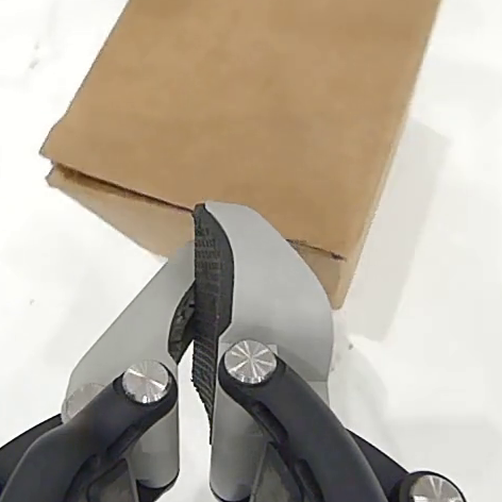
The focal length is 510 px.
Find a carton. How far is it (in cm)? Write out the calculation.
Pixel: (257, 78)
Opposite edges: (103, 44), (402, 134)
Apparent size = √((402 − 103)² + (134 − 44)²) = 312 px
Real size ≈ 8.0 cm
Distance = focal length × real size / apparent size = 510 × 8.0 / 312 = 13.1 cm
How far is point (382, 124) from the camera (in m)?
0.11
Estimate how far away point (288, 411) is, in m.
0.07
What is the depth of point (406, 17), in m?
0.12
